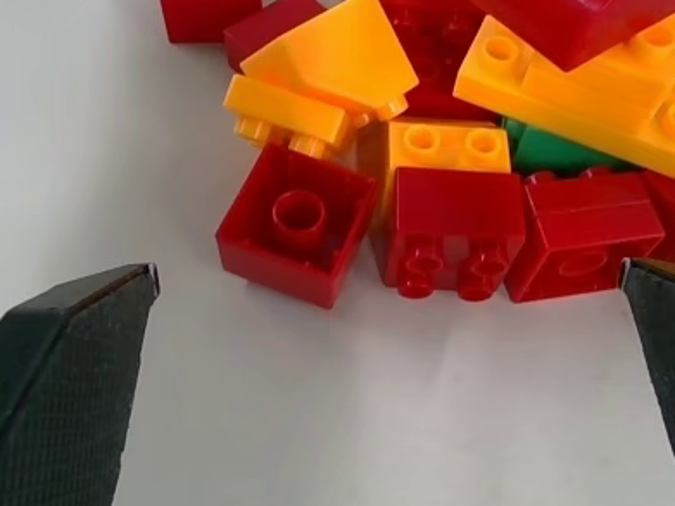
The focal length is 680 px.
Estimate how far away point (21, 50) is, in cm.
21.1
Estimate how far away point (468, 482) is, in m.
0.16
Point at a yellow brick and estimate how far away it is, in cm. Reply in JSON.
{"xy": [342, 57], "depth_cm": 17.4}
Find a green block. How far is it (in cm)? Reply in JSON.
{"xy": [537, 151], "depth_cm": 17.0}
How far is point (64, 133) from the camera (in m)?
0.20
